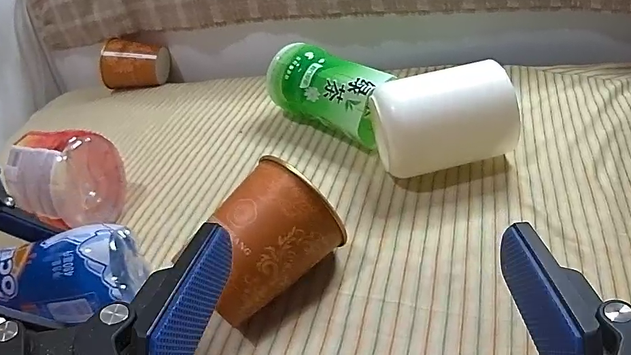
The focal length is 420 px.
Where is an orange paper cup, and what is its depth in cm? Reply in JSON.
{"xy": [277, 239], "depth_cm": 20.6}
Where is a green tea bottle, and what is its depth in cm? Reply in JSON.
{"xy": [324, 93], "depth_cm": 33.7}
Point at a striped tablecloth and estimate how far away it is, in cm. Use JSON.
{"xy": [579, 209], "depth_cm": 25.6}
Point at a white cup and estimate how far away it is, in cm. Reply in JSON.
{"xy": [443, 117], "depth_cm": 27.4}
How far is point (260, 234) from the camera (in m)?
0.20
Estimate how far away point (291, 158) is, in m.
0.34
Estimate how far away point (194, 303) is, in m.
0.09
